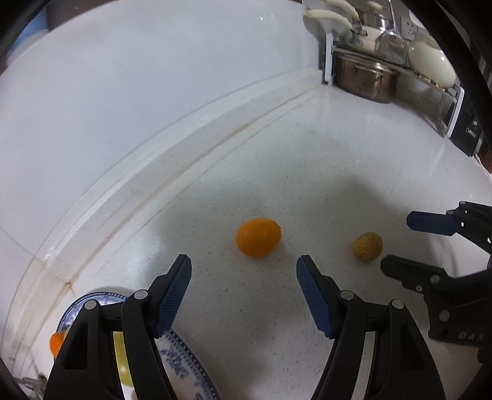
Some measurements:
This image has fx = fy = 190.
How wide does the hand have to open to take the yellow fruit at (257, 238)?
3 centimeters

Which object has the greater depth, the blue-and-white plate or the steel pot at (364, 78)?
the steel pot

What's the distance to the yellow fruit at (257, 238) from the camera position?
14 centimeters

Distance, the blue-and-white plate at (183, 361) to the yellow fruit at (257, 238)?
11 centimeters

